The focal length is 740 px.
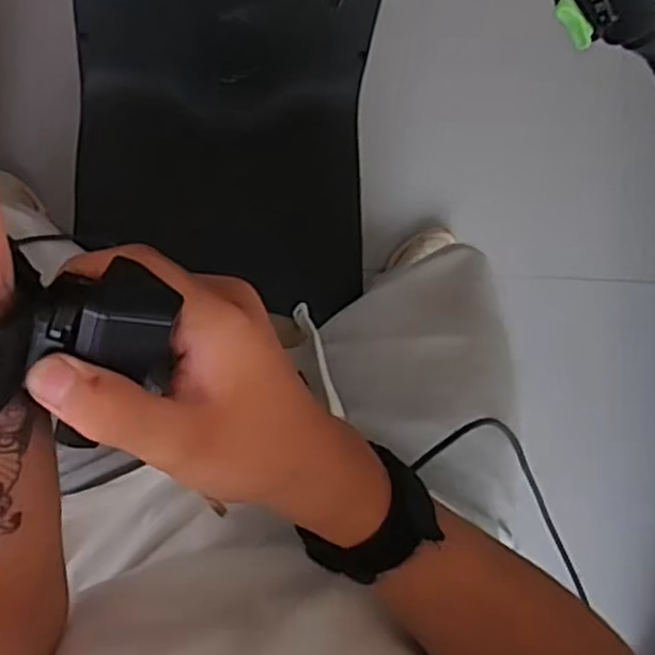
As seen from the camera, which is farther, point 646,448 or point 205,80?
point 646,448

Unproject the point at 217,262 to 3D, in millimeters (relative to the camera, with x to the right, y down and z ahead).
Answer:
(-151, -90, 1007)

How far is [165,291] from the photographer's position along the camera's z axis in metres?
0.256

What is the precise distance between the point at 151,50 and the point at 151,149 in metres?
0.123

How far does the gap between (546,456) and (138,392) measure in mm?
1586

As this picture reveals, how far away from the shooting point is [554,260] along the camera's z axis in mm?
1679

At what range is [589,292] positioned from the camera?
64.03 inches

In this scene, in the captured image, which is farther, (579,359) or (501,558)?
(579,359)

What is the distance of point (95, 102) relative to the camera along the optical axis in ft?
3.145

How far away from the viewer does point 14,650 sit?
0.968ft

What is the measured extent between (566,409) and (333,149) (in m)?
0.919

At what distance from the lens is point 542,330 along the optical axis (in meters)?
1.717

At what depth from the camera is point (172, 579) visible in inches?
14.88

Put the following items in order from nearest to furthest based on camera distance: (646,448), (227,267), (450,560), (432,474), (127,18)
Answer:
(450,560)
(432,474)
(127,18)
(227,267)
(646,448)

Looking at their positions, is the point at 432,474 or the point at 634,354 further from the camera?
the point at 634,354

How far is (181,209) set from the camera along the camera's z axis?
984 millimetres

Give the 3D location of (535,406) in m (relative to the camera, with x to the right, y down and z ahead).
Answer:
(0.475, 0.180, 1.735)

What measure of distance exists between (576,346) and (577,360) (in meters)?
0.030

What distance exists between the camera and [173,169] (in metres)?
0.970

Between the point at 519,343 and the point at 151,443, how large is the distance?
158.0 centimetres

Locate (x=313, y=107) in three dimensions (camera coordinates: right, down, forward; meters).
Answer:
(-0.020, -0.304, 1.016)

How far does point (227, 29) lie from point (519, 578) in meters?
0.772

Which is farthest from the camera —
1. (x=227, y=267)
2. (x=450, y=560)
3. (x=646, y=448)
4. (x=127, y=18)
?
(x=646, y=448)
